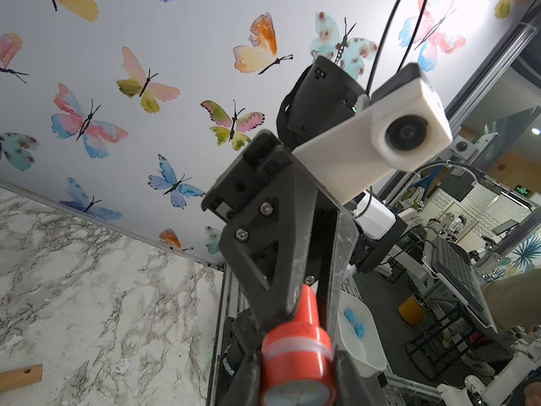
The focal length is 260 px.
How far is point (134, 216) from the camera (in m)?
0.716
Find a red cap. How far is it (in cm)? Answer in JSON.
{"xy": [297, 347], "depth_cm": 8.5}
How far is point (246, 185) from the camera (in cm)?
15.1
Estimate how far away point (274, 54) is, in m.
0.562
